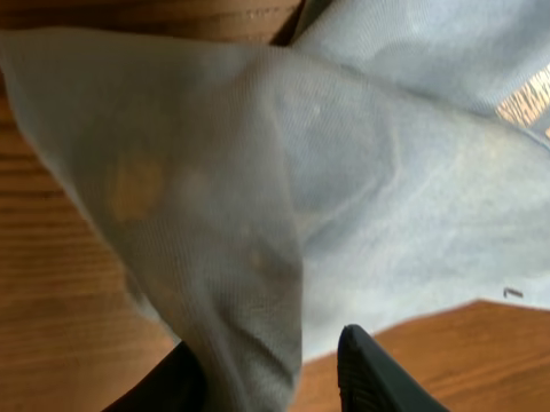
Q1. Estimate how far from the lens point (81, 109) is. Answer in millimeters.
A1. 110 millimeters

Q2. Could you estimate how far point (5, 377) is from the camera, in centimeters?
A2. 15.2 centimeters

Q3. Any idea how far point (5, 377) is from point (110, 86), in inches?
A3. 5.1 inches

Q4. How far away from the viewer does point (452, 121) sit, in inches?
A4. 5.2 inches

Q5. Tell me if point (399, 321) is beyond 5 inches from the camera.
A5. yep

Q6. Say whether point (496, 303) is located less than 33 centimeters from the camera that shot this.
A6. yep

